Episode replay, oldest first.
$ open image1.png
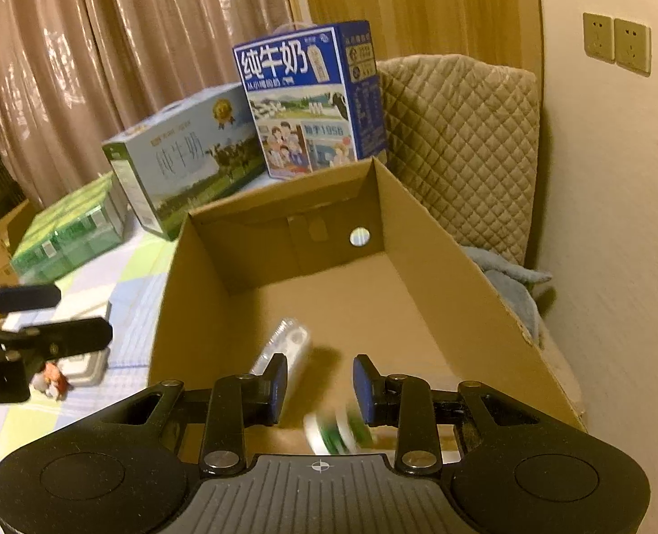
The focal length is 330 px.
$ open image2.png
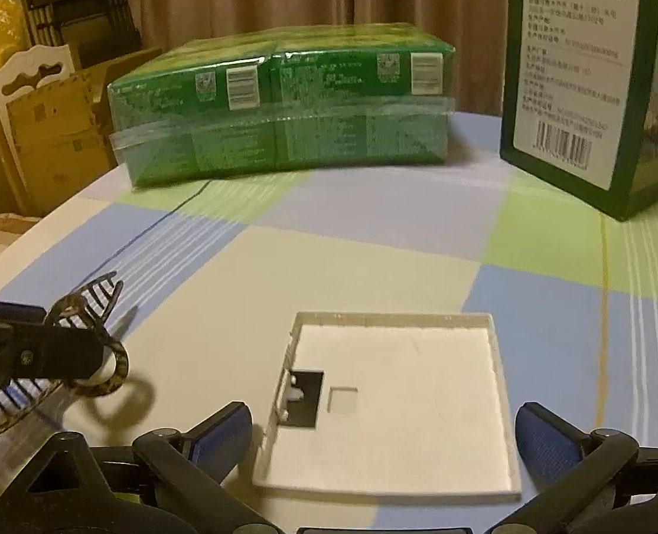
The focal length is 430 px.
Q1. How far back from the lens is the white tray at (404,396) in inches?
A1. 6.4

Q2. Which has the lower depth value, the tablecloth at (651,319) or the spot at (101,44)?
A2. tablecloth at (651,319)

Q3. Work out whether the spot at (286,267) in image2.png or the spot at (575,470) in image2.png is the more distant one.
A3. spot at (286,267) in image2.png

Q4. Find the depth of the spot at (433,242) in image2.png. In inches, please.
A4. 9.8

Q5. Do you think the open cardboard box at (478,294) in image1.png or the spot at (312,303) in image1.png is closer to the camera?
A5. open cardboard box at (478,294) in image1.png

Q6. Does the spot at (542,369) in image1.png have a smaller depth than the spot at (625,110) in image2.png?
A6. yes

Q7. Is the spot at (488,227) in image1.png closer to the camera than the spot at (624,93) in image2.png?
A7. no

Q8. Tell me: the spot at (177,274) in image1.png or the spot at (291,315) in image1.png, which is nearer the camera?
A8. spot at (177,274) in image1.png

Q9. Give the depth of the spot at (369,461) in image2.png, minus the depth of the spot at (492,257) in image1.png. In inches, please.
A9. -22.0

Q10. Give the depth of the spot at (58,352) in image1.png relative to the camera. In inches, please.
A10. 4.6

